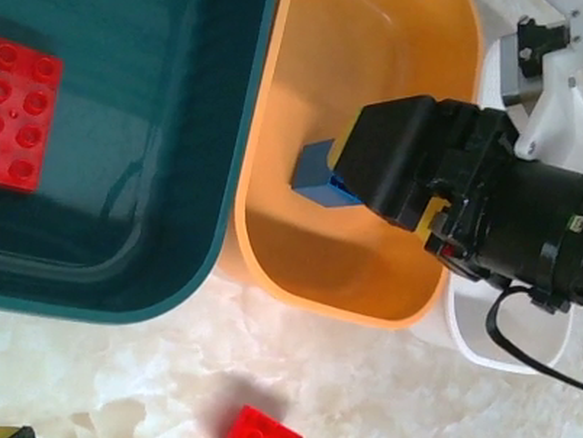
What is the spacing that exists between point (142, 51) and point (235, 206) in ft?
0.364

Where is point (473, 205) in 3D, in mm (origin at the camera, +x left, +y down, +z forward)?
(-82, -6, 253)

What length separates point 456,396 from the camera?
470 millimetres

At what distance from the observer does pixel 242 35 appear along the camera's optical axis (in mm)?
305

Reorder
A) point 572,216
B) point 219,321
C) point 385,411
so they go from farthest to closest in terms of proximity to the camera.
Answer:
point 385,411
point 219,321
point 572,216

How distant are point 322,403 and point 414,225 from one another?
17.1cm

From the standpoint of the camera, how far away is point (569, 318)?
1.508 ft

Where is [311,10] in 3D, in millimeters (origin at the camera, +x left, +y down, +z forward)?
(-14, -140, 391)

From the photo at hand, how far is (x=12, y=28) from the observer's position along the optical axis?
0.284 m

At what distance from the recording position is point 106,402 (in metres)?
0.302

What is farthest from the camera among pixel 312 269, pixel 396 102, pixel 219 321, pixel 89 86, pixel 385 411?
pixel 385 411

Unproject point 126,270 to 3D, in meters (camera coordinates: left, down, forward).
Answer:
(0.087, 0.028, 0.306)

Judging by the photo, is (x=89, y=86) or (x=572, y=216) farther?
(x=89, y=86)

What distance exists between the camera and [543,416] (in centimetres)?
54.6

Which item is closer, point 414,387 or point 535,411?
point 414,387

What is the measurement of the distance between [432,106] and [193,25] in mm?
152

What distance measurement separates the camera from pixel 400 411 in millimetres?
430

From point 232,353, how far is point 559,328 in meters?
0.282

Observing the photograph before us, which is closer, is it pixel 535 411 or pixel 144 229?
pixel 144 229

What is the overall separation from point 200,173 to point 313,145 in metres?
0.097

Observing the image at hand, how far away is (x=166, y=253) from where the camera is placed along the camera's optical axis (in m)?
0.300

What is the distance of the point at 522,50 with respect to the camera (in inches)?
10.97

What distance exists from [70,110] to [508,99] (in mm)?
223
